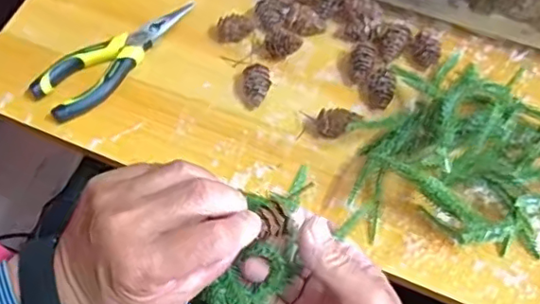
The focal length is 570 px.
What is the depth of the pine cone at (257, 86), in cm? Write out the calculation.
Endpoints: (254, 63), (254, 109)
True size ≈ 3.9 cm
Apparent size = 109 - 63 = 46 px
Distance = focal length × true size / apparent size = 570 × 3.9 / 46 = 48.3 cm
